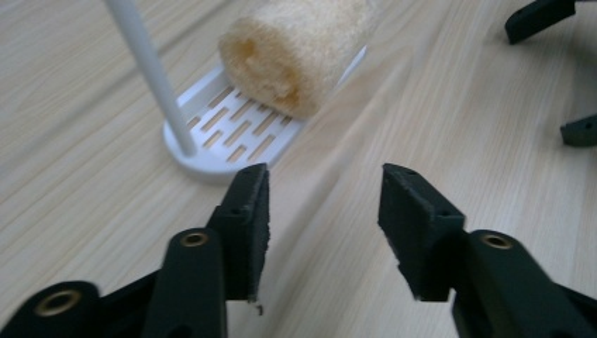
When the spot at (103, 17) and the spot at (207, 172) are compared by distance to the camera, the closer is the spot at (207, 172).
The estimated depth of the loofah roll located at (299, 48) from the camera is 5.8 inches.
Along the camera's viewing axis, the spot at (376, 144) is 7.4 inches out.
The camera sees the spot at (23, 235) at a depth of 6.0 inches.
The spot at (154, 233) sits 6.1 inches from the camera.
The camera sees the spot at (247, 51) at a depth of 6.2 inches.
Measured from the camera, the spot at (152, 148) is 7.1 inches away.
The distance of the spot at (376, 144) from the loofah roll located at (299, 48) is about 3.0 inches.
